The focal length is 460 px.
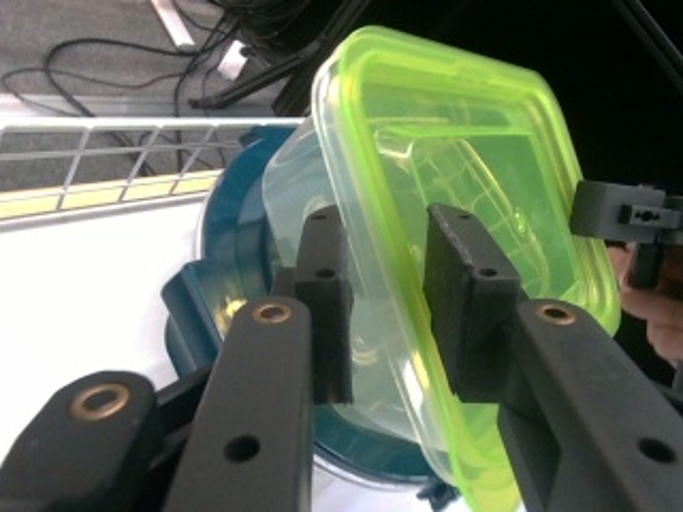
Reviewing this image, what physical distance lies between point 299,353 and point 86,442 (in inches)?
1.13

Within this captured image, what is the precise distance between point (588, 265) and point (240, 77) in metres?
1.721

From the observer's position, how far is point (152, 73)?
1.484 m

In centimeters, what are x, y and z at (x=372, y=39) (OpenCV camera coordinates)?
(0.7, -5.1, 10.9)

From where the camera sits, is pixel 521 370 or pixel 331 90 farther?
pixel 331 90

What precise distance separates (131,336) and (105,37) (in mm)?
1581

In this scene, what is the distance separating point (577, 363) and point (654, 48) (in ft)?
4.119

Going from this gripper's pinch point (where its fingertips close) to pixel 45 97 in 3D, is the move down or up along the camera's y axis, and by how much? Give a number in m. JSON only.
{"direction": "up", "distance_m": 0.402}

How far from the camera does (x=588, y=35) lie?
1.092m

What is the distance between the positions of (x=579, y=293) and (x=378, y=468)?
4.49 inches

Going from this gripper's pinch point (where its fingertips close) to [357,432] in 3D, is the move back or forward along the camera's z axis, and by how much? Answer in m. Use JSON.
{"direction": "forward", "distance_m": 0.034}

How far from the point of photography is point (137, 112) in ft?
4.472

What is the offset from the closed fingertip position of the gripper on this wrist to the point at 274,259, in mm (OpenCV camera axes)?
(-30, 6, 45)

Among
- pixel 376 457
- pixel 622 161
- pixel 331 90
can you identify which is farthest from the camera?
pixel 622 161

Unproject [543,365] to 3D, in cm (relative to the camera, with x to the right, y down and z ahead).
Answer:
(2.9, 1.6, 6.6)

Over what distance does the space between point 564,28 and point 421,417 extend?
1302mm

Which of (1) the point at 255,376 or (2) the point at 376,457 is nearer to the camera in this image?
(1) the point at 255,376

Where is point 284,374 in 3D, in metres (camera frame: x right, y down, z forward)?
(-0.008, 0.016, 0.065)

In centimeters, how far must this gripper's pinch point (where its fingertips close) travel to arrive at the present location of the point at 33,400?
12.5

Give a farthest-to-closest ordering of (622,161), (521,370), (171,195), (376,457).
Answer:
1. (622,161)
2. (171,195)
3. (376,457)
4. (521,370)

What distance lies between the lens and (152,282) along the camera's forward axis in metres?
0.194

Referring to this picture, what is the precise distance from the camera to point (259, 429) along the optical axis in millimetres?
55

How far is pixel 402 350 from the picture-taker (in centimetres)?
9.9

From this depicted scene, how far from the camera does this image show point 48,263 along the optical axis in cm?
17.6

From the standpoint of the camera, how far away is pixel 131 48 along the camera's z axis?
148.3 cm

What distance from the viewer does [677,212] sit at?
19.1 centimetres

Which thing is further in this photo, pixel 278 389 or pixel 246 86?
pixel 246 86
